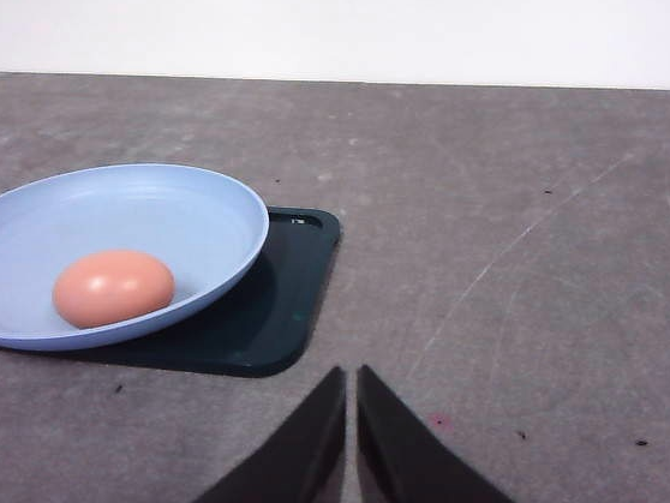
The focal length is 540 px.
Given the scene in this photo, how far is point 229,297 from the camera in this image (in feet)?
1.084

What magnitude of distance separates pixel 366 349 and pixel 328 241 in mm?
101

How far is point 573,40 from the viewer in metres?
0.641

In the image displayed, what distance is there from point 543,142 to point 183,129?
1.201ft

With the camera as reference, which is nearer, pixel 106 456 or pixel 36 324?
pixel 106 456

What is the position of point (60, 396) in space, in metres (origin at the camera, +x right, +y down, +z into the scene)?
(-0.135, 0.072, 0.273)

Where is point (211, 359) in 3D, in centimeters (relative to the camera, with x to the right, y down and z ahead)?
(-6.3, 5.6, 28.2)

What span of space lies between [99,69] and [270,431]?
25.75 inches

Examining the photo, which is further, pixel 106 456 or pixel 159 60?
pixel 159 60

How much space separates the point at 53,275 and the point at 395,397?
30.4 cm

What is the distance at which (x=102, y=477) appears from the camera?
9.26 inches

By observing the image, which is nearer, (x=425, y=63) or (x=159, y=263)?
(x=159, y=263)

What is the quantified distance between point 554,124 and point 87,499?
53.5 centimetres

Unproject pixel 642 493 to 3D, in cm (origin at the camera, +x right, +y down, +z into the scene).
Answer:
(12.7, 10.0, 22.2)

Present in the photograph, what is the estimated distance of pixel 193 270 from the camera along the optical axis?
1.142 ft

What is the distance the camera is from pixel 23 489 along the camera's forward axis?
231 millimetres

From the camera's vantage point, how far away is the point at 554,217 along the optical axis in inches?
16.14

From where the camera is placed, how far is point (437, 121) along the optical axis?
0.582 metres

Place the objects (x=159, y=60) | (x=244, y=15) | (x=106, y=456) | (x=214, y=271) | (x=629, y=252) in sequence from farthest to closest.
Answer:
1. (x=159, y=60)
2. (x=244, y=15)
3. (x=629, y=252)
4. (x=214, y=271)
5. (x=106, y=456)

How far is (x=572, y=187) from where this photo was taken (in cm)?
45.0

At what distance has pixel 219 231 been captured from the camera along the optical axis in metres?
0.377

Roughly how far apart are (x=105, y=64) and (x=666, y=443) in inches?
29.55

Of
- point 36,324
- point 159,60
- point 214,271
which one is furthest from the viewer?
point 159,60
